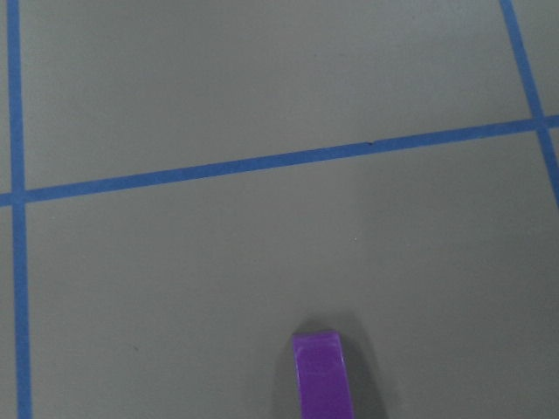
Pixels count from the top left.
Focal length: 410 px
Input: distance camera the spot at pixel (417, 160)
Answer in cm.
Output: Approx. 30.8 cm.
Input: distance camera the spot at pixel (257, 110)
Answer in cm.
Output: Approx. 31.5 cm.
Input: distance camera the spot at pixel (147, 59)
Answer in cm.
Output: Approx. 32.2 cm.
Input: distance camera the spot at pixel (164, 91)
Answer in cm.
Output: Approx. 31.7 cm.
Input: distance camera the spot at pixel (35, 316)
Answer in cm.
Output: Approx. 28.8 cm.
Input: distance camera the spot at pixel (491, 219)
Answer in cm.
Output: Approx. 30.0 cm.
